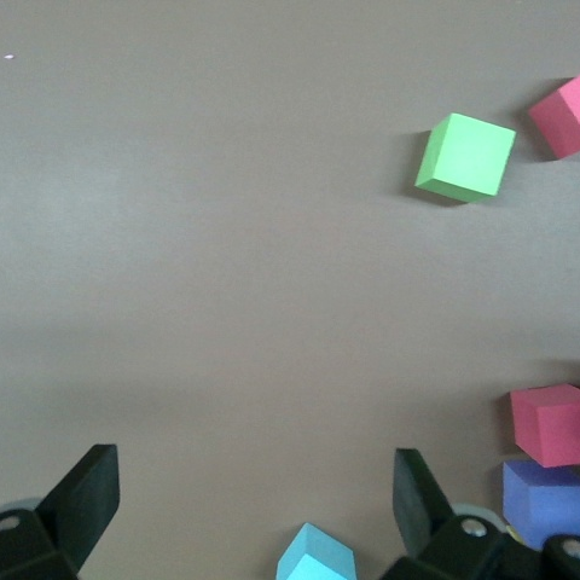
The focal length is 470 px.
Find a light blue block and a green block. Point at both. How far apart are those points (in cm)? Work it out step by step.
Light blue block: at (313, 556), depth ≈ 46.2 cm
Green block: at (467, 151), depth ≈ 42.2 cm
Gap across the image ≈ 41.2 cm
Depth gap = 46.2 - 42.2 = 4.0 cm
Distance = sqrt(gap across the image^2 + depth gap^2) = sqrt(41.2^2 + 4.0^2) = 41.4 cm
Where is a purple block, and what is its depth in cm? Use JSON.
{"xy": [546, 502], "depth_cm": 44.0}
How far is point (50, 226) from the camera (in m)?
0.50
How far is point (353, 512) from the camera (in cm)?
51.3
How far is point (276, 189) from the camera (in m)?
0.49
